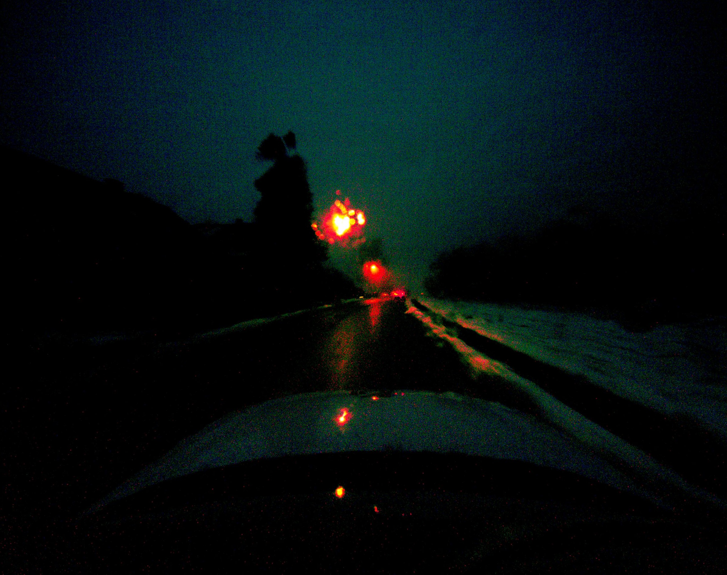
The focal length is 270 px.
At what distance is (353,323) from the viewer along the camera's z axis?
11561 millimetres

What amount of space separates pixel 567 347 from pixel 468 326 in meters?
3.94

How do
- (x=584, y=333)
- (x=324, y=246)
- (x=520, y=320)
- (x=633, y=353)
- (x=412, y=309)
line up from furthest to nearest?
(x=324, y=246), (x=412, y=309), (x=520, y=320), (x=584, y=333), (x=633, y=353)

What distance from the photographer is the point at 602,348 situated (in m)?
5.22

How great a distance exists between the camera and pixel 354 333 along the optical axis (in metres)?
9.14

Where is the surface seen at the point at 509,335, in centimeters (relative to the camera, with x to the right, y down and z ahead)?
(360, 125, 697)

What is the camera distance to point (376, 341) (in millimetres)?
7611

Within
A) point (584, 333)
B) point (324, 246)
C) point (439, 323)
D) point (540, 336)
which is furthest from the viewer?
point (324, 246)

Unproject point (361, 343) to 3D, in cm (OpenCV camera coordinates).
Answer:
(-19, 155, 739)

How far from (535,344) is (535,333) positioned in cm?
116

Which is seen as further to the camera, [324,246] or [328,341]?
[324,246]

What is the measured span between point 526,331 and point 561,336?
2.42 ft

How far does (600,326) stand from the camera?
10289mm

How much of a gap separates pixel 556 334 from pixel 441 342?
2.79 metres

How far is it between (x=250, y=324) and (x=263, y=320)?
130cm

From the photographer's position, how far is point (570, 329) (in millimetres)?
8306

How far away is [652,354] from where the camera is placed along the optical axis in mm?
5131

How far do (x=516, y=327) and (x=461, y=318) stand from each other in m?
2.42

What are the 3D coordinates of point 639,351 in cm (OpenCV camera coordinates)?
(533, 127, 534)

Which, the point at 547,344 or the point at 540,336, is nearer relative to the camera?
the point at 547,344

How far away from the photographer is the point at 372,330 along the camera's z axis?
9.59 meters

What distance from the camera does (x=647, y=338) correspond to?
757 centimetres

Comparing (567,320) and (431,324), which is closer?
(431,324)
